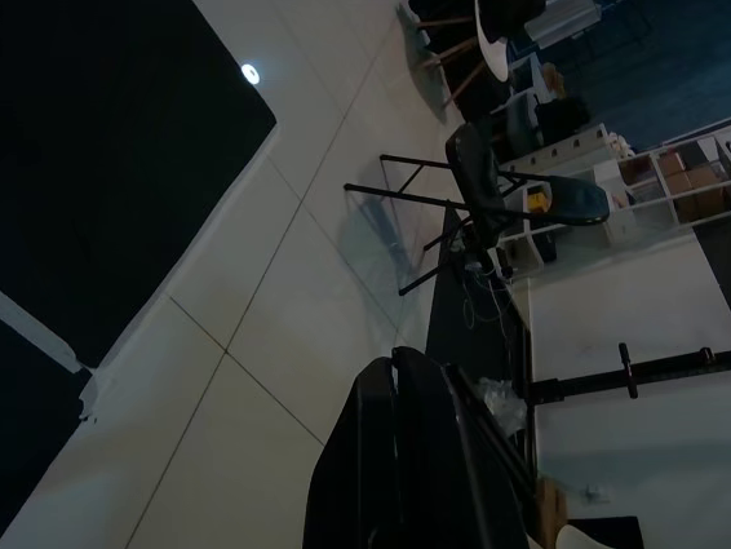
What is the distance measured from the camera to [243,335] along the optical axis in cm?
118.9

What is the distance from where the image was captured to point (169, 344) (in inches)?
39.14

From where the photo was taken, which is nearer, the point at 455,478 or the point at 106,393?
the point at 455,478

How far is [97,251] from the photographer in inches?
33.90

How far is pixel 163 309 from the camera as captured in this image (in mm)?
1006

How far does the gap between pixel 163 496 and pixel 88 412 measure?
0.21 metres

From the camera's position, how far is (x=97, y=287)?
843 mm

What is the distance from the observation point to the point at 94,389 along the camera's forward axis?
81.6cm

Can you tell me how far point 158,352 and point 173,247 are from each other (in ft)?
0.68

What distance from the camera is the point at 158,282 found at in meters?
0.96

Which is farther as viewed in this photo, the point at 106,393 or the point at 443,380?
the point at 106,393

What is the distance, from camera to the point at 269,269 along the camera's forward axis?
4.399ft

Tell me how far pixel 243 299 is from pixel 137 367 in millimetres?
345

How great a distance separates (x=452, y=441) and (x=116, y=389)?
0.92 metres

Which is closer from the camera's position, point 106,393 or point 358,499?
point 358,499

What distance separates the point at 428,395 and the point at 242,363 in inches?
44.38

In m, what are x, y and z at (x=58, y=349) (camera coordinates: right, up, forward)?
(-0.456, -0.111, 0.761)

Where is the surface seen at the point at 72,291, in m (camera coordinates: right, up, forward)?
(-0.458, -0.026, 0.803)

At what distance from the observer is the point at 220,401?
1070 mm

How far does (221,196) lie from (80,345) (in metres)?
0.51

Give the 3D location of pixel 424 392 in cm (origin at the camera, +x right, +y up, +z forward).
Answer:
(0.9, -1.9, 8.5)
